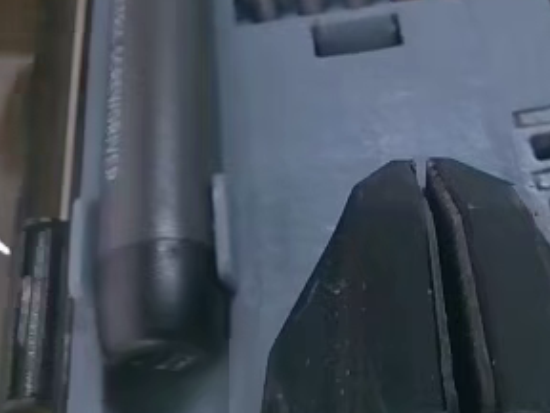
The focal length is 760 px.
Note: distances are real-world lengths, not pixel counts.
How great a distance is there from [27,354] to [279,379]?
0.186 ft

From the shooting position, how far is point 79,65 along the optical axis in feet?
0.443

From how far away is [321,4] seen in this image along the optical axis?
5.11 inches

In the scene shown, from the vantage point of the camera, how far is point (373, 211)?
0.287ft

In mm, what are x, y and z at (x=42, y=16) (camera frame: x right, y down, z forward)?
(-44, -37, 147)

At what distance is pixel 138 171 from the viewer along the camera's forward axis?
108mm

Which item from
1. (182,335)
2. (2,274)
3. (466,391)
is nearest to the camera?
(466,391)

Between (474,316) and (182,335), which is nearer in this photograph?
(474,316)

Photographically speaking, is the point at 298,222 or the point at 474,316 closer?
the point at 474,316

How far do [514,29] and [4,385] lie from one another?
9.3cm

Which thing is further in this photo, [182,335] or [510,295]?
[182,335]

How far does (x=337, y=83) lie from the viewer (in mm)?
120

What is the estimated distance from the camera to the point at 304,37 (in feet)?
0.412

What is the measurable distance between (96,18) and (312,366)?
0.087 metres

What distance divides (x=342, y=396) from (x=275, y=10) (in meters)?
0.087

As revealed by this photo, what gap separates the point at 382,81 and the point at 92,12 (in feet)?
0.172

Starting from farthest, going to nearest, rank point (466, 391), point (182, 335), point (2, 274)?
point (2, 274) > point (182, 335) > point (466, 391)

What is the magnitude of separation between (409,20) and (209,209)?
0.048 metres

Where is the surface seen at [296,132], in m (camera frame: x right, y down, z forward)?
(0.003, -0.011, 0.117)

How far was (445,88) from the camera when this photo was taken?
0.383 ft

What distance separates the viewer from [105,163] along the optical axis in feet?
0.364

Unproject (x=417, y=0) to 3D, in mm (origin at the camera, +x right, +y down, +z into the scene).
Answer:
(24, -35, 125)

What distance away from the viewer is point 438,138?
113 millimetres
